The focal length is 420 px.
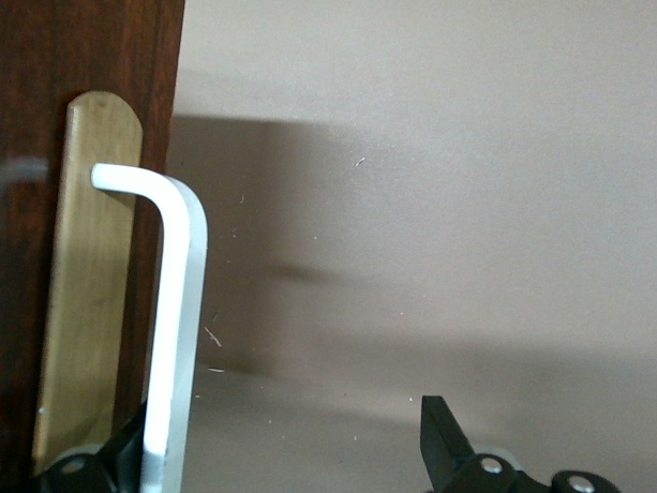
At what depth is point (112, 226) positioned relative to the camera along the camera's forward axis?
0.125 m

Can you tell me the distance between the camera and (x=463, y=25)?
247 millimetres

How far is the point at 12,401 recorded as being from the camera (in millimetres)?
106

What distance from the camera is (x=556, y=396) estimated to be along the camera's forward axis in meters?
0.237

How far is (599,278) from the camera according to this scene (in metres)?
0.233

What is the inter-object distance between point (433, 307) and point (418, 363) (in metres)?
0.036

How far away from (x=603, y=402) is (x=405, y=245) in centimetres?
14.2

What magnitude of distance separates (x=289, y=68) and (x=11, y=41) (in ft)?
0.617

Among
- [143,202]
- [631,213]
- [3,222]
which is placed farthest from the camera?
[631,213]

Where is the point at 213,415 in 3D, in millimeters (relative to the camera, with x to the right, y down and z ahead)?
(-78, 114, 278)

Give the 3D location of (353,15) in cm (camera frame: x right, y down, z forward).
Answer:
(1.5, -14.4, 25.9)

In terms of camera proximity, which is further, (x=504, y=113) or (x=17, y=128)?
(x=504, y=113)

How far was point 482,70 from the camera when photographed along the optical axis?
0.245m

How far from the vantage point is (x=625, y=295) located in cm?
23.0

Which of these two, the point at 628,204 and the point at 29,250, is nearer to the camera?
the point at 29,250

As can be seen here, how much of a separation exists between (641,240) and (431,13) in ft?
0.584

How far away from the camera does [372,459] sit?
0.258m

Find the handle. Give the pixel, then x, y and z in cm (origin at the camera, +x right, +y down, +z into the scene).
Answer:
(179,312), at (-3.8, 1.7, 10.4)
